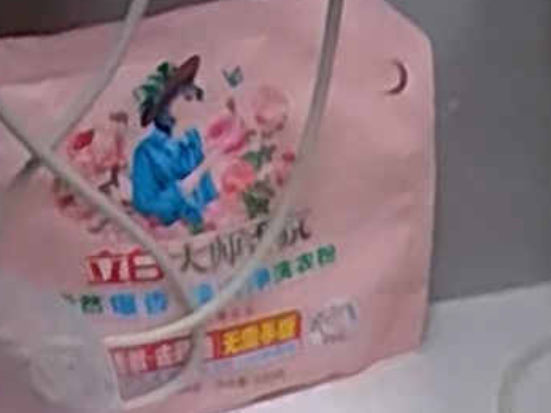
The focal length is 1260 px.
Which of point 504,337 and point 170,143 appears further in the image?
point 504,337

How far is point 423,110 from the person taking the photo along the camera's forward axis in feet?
2.043

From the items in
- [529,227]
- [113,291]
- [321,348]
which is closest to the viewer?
[113,291]

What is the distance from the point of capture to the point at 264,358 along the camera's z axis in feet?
2.114

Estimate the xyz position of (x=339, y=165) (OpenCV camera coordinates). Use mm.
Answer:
(30, -19, 602)

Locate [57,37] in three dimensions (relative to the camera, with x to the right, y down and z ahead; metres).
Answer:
(-0.092, -0.071, 0.526)

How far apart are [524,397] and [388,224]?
0.120m

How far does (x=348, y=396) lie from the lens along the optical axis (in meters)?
0.667

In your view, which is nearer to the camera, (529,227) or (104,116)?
(104,116)

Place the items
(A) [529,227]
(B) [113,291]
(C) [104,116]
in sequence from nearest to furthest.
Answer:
(C) [104,116] < (B) [113,291] < (A) [529,227]

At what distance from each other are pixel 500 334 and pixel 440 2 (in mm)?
208

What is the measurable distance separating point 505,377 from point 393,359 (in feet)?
0.197

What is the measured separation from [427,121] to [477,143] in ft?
0.182

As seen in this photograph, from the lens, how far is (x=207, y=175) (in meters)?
0.572

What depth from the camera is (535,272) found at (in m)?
0.741

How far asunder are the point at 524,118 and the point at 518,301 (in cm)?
12.2

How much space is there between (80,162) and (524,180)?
0.269 metres

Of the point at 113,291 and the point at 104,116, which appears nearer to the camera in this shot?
the point at 104,116

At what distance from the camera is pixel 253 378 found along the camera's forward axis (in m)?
0.650

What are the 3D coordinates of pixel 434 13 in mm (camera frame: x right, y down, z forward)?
(75, -92, 603)

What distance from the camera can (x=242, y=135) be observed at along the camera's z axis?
57.2 cm

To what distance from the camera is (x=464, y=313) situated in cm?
73.2

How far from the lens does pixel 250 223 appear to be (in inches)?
23.26
